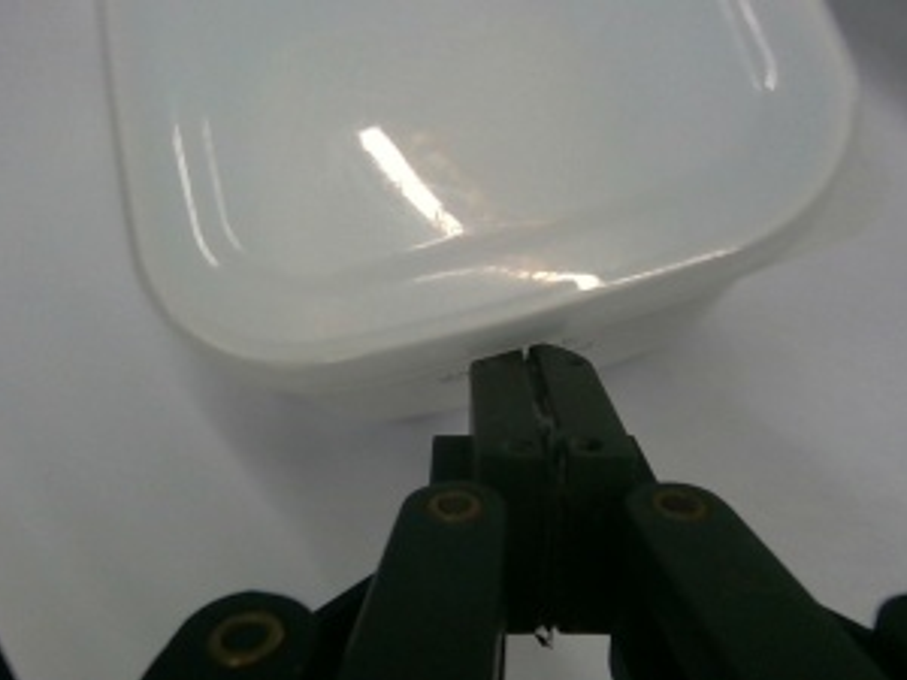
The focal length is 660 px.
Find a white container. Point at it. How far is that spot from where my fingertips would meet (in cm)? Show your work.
Where the fingertips would meet: at (522, 412), depth ≈ 11.2 cm
White container: at (545, 182), depth ≈ 16.6 cm
Ahead = object depth - fingertip depth = 16.6 - 11.2 = 5.4 cm
Right of the fingertips ≈ 1.0 cm
Down from the fingertips ≈ -5.4 cm
Distance = √(ahead² + right² + down²) = √(5.4² + 1.0² + (-5.4)²) = 7.7 cm
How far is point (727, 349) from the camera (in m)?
0.151
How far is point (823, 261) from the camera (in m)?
0.154
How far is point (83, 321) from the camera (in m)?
0.167
